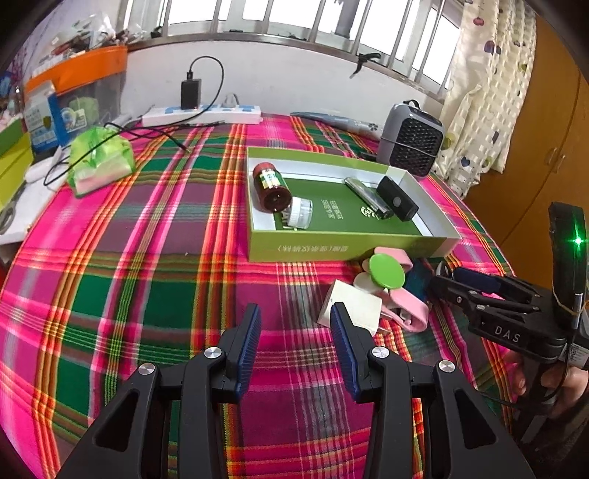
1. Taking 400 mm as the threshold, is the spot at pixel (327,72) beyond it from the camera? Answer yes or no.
Yes
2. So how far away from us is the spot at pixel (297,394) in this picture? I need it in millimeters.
The depth is 119 mm.
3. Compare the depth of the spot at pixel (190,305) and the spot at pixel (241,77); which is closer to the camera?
Looks like the spot at pixel (190,305).
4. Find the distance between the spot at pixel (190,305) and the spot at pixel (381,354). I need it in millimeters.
My estimate is 126 mm.
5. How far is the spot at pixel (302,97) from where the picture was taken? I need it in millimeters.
I'd estimate 562 mm.
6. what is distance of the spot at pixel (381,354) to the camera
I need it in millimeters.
Approximately 75 mm.
